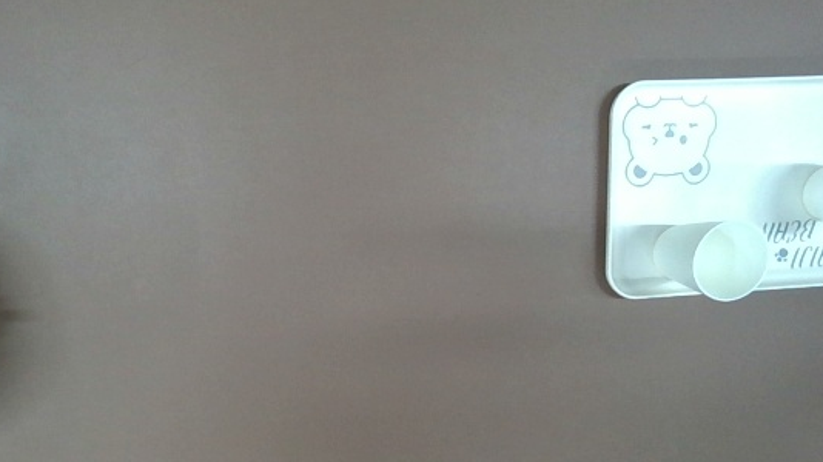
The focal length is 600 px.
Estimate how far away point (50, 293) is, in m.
0.574
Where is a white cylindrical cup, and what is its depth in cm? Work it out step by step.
Location: (717, 259)
Edges: (710, 222), (710, 297)
Apparent size = 297 - 222 = 75 px
True size ≈ 7.2 cm
Depth = focal length × true size / apparent size = 600 × 7.2 / 75 = 57.6 cm
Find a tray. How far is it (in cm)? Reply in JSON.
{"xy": [703, 150], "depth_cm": 61.6}
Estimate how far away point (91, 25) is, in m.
0.537
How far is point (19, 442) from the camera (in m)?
0.595
